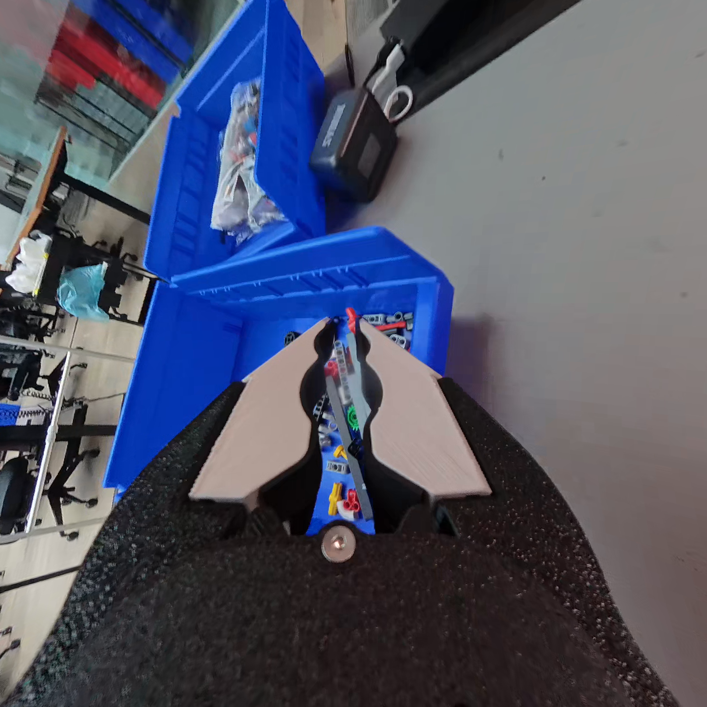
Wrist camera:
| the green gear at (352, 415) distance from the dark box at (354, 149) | 9.1 inches |
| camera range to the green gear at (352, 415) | 9.8 inches |
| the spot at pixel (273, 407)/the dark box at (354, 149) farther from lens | the dark box at (354, 149) |
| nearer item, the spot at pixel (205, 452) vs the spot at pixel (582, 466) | the spot at pixel (205, 452) |
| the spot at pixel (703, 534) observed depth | 5.3 inches |
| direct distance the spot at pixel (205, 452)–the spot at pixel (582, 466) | 7.6 inches |
